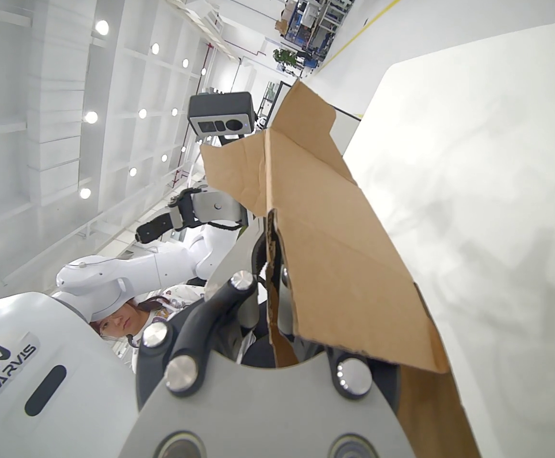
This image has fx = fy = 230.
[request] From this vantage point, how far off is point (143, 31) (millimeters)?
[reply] 3807 millimeters
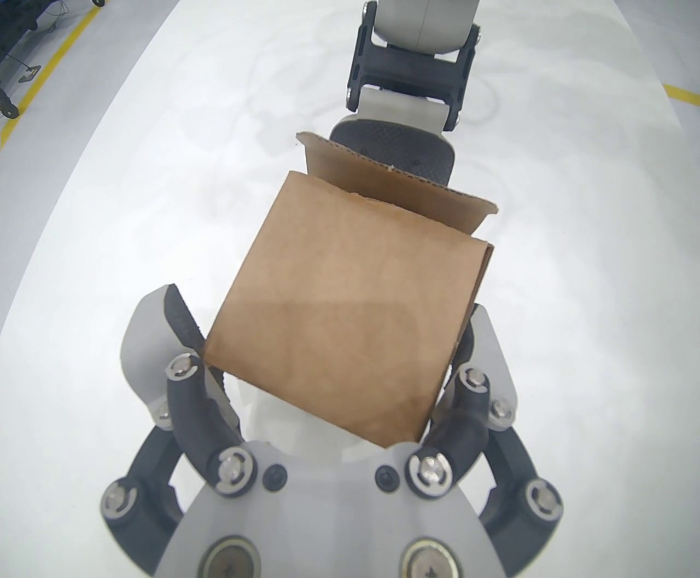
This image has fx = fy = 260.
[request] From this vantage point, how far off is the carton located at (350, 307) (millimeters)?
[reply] 94 millimeters
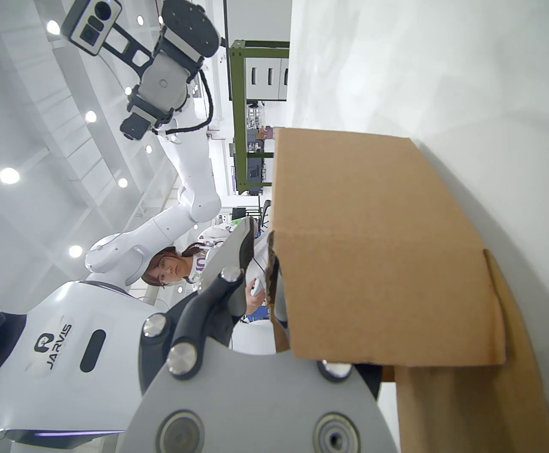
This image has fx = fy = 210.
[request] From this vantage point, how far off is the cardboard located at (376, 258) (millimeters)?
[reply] 69 millimeters
